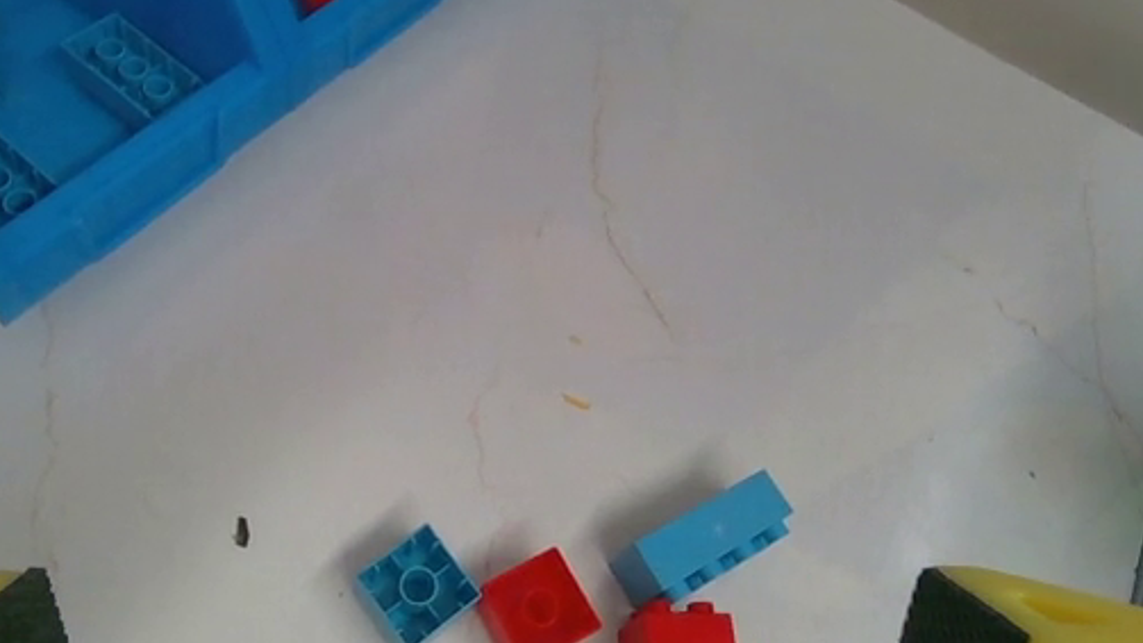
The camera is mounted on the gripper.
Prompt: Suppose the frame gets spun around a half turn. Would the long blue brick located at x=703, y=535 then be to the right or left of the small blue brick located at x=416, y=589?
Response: left

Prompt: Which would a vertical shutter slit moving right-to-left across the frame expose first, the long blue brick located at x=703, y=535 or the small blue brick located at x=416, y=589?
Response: the long blue brick

